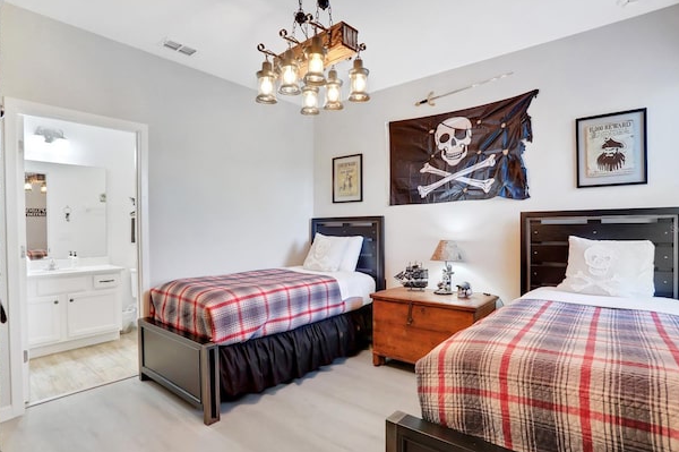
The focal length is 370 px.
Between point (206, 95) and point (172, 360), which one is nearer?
point (172, 360)

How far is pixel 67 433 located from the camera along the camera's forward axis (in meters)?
2.27

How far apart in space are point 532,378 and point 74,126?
494 centimetres

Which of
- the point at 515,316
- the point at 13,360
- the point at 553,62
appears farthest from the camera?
the point at 553,62

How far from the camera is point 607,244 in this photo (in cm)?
251

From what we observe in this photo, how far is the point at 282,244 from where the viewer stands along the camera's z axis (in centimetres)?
435

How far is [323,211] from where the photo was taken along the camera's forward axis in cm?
461

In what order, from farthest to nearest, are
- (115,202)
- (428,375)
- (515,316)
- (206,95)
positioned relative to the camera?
(115,202), (206,95), (515,316), (428,375)

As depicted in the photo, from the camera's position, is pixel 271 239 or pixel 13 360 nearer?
pixel 13 360

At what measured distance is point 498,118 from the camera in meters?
3.24

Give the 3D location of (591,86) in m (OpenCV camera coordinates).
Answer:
(1.93, -1.07, 2.81)

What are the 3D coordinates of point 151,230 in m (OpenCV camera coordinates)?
(-1.59, 0.04, 3.19)

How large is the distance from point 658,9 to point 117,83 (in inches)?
159

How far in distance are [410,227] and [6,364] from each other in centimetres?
332

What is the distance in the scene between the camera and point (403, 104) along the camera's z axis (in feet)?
12.7

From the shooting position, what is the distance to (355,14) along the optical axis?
2.63 m

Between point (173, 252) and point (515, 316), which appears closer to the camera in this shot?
point (515, 316)

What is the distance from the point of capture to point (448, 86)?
355cm

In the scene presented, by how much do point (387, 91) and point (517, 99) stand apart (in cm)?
136

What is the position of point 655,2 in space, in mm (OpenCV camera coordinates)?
(2154, -1516, 2488)

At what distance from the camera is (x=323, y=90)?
424 centimetres

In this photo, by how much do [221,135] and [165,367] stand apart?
2.18 m

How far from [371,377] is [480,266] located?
4.49 feet
